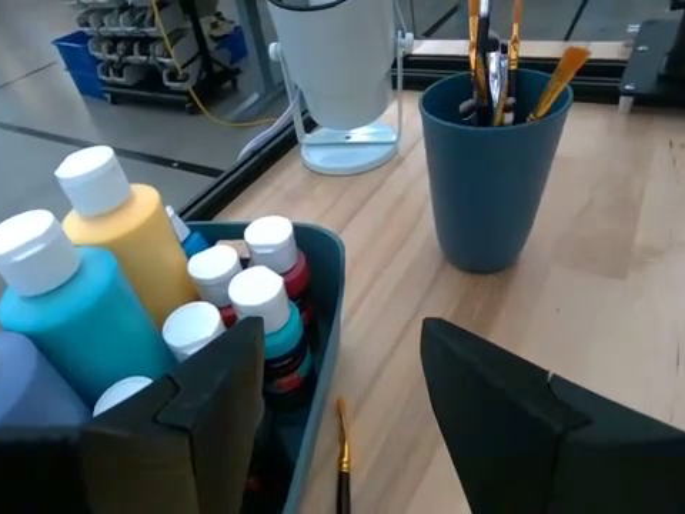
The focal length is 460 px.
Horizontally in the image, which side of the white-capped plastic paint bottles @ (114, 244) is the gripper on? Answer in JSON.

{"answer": "right"}

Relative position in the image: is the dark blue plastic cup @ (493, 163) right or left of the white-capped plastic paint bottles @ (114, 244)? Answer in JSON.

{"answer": "right"}

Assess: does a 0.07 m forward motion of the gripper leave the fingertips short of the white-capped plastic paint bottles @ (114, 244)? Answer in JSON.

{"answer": true}

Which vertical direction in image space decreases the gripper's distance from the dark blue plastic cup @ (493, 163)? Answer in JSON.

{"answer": "up"}

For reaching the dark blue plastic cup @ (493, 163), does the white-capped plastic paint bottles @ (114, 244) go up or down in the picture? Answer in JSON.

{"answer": "up"}

